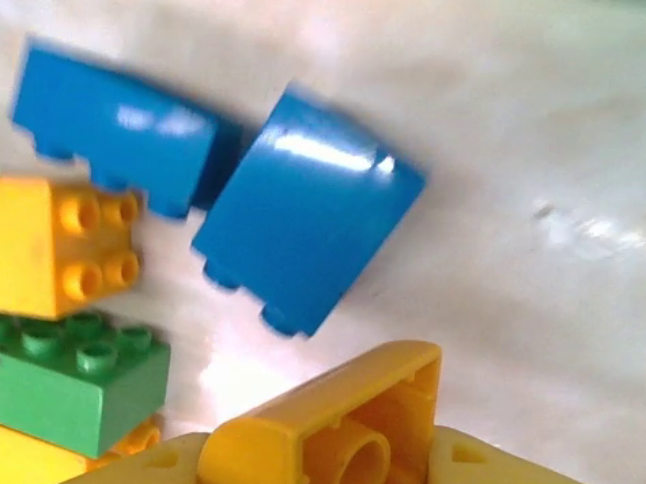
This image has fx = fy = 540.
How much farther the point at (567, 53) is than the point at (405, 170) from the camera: 2 centimeters.
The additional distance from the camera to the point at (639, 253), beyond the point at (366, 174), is 2 centimeters.
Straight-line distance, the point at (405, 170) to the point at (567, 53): 5 centimeters.
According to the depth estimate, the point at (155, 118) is 11 centimeters from the camera.
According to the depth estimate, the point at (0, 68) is 15 centimeters from the camera.
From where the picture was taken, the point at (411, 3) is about 12 centimeters away.
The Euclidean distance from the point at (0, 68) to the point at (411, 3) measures 12 centimeters.
